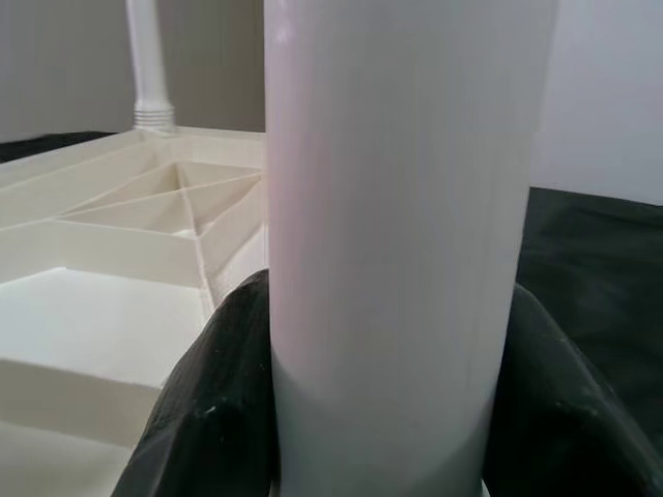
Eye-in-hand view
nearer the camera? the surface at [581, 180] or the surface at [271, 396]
surface at [271, 396]
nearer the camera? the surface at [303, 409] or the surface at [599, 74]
surface at [303, 409]
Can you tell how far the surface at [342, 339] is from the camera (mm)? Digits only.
56
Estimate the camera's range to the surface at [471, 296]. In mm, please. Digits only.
55
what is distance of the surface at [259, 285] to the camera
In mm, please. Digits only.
73
